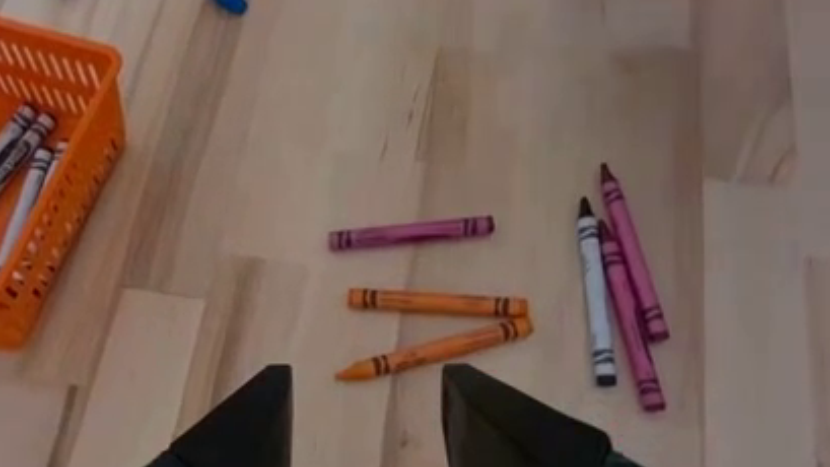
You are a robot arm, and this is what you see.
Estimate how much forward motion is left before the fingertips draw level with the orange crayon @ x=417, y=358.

17.2 cm

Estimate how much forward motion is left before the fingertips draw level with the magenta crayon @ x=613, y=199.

21.7 cm

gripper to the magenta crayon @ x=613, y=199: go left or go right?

Right

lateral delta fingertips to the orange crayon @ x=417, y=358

3.3 cm to the right

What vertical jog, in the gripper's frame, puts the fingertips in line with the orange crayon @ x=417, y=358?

7.6 cm down

